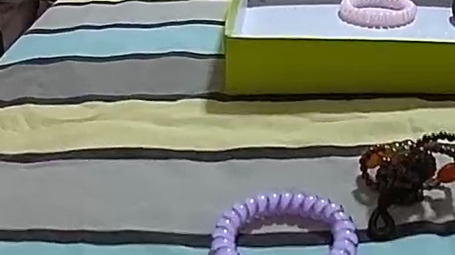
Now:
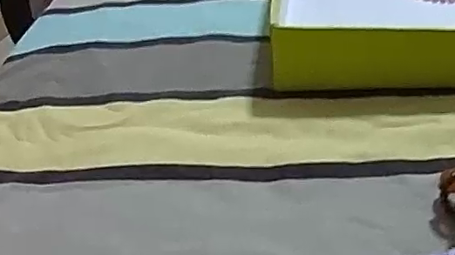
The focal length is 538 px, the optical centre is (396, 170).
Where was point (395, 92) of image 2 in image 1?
[329, 96]
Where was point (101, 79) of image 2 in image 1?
[78, 85]
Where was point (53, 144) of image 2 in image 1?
[34, 133]
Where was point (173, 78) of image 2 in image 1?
[141, 85]
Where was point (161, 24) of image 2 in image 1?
[131, 43]
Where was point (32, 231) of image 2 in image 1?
[14, 197]
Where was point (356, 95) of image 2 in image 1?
[296, 98]
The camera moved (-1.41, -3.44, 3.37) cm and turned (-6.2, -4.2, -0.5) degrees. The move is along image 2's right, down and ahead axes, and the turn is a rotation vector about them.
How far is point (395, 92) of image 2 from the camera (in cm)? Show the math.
Match in image 1: (329, 96)
Lens distortion: small
With the camera's turn undone = (329, 96) rotated by (6.2, 4.2, 0.5) degrees = (369, 36)
Parallax in y = 36 − 92 = -56 px
Pixels from centre = 36 − 170 = -134 px
Depth = (focal length × move down − pixels from centre × move ahead) / parallax = (538 × (-3.44) − (-134) × 3.37) / (-56) = (-1850.72 − (-451.58)) / (-56) = -1399.14 / (-56) = 25.0 cm
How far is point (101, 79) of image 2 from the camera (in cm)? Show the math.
Match in image 1: (78, 85)
Lens distortion: too large to triangulate
Depth by eye ≈ 24.2 cm
